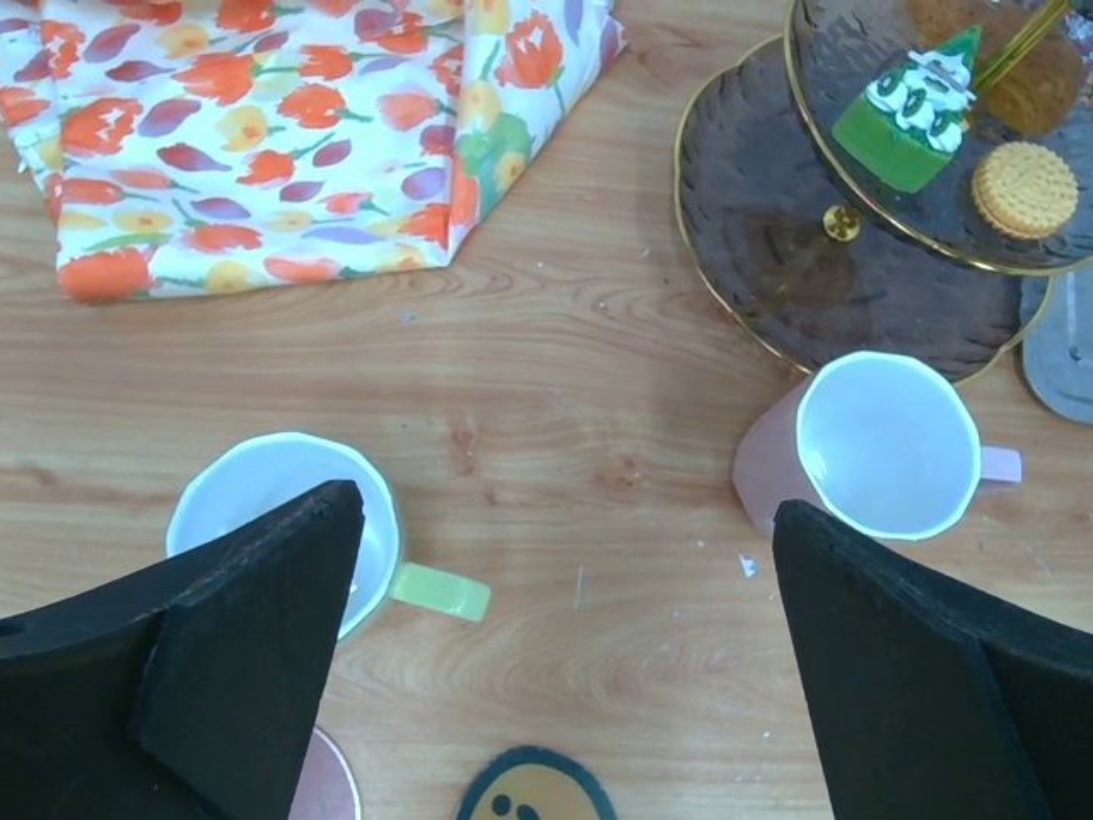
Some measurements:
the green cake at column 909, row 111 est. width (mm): 42
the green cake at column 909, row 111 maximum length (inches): 2.6
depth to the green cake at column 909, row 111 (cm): 30.8
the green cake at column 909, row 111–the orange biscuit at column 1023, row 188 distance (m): 0.076
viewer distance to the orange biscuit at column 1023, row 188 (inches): 13.3
